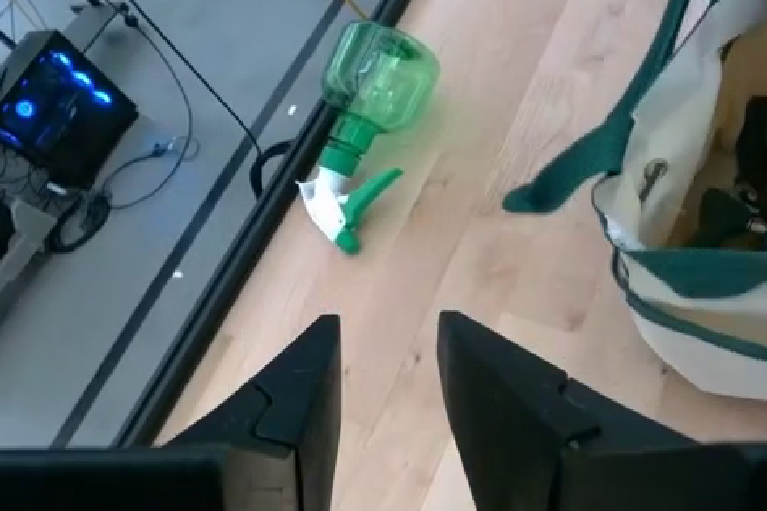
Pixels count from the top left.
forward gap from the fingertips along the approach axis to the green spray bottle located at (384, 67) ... 32.6 cm
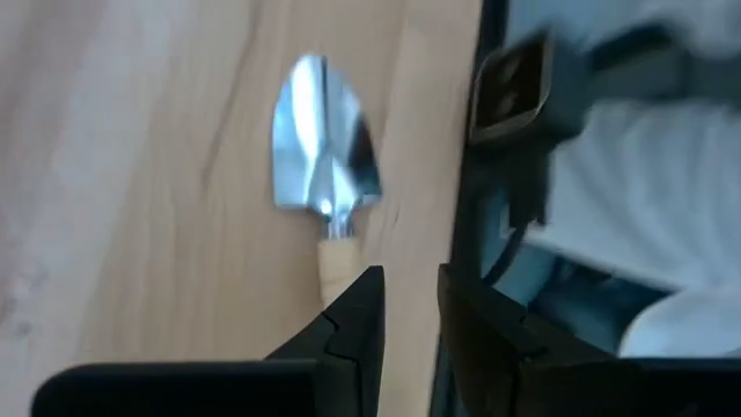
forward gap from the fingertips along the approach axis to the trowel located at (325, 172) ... 6.2 cm
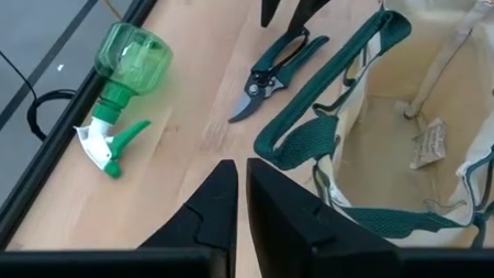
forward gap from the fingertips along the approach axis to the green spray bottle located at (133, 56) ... 31.6 cm
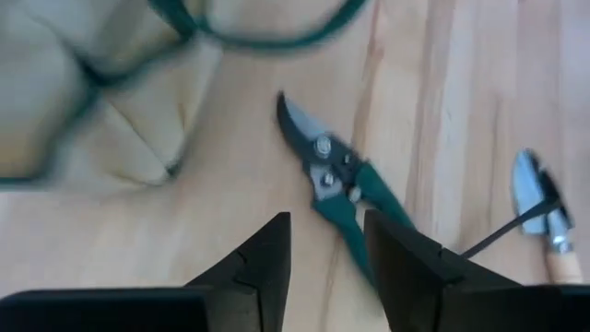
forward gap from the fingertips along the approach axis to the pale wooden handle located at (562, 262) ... 8.6 cm
